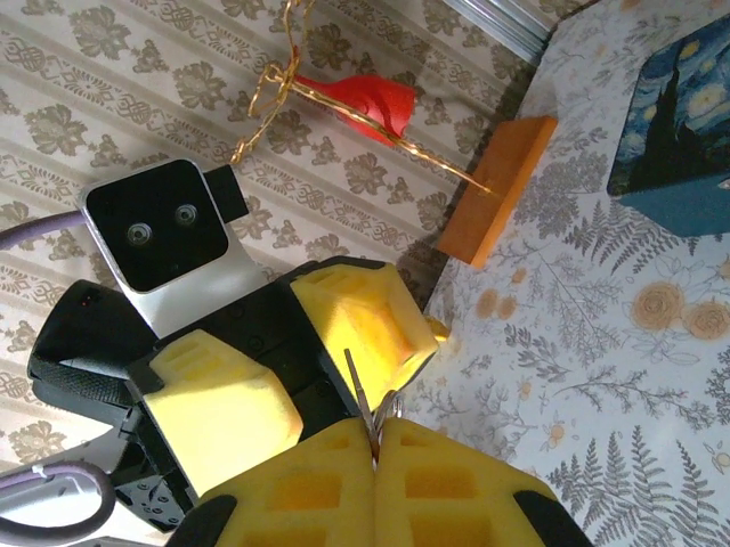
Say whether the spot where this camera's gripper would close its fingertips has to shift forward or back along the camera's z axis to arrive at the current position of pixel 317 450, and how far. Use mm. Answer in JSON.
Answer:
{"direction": "back", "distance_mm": 17}

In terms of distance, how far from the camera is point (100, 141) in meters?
0.604

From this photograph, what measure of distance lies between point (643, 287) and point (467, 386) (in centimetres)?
22.3

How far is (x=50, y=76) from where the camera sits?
57.8 cm

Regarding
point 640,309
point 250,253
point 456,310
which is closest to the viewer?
point 640,309

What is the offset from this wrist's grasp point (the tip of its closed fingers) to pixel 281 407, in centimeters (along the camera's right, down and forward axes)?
(-2.2, -0.4, 1.1)

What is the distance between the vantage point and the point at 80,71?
58.6 cm

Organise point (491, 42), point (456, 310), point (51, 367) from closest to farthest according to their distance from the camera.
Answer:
1. point (51, 367)
2. point (456, 310)
3. point (491, 42)

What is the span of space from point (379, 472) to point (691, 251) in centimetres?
36.0

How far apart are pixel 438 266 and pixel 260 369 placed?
0.674m

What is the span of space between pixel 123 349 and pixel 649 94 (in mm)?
390

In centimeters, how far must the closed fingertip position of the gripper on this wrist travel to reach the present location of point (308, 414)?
9.0

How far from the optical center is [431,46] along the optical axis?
704mm

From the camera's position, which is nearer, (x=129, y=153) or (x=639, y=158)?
(x=639, y=158)

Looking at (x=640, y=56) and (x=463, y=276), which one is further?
(x=463, y=276)

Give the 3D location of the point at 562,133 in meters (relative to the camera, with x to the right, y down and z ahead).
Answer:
(0.238, -0.171, 0.542)

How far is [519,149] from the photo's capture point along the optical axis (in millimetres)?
584

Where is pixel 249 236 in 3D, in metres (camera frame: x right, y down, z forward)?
(-0.181, -0.056, 0.677)

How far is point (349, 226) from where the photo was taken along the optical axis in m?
0.715

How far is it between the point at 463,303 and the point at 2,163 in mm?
632

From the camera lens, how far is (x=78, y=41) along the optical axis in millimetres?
581

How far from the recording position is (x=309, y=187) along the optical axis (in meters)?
0.689

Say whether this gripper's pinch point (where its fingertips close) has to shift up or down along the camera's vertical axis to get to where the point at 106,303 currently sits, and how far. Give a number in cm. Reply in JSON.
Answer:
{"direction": "up", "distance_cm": 2.0}

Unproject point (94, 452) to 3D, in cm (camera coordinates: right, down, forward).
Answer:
(-18.6, 12.2, 29.9)

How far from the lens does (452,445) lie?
78 millimetres

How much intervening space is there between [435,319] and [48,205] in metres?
0.554

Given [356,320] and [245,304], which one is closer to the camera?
[356,320]
